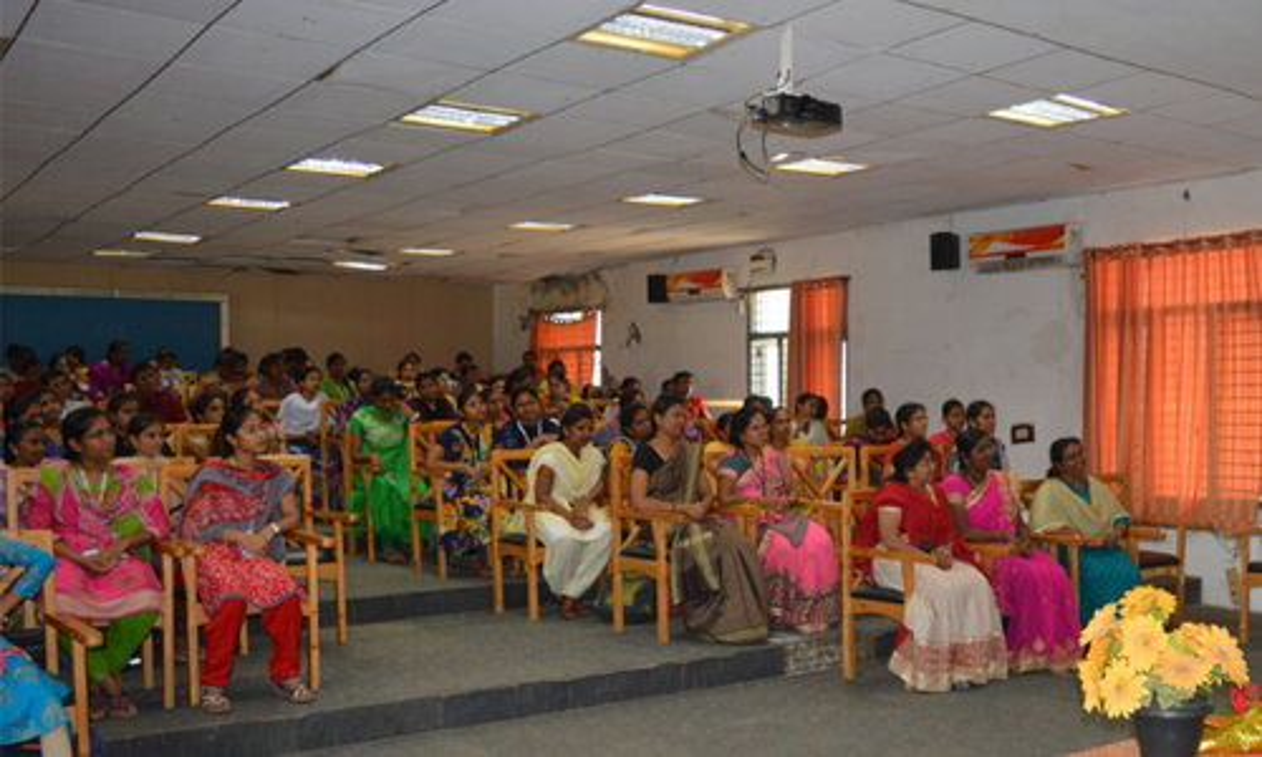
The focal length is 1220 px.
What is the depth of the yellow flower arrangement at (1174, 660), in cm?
213.5
